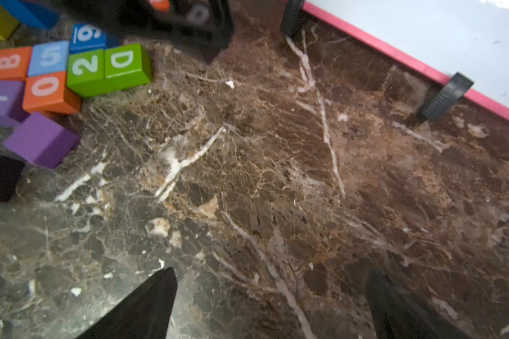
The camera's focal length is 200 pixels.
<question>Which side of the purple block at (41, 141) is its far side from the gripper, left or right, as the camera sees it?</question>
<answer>left</answer>
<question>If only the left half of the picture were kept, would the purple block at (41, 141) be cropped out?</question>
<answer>no</answer>
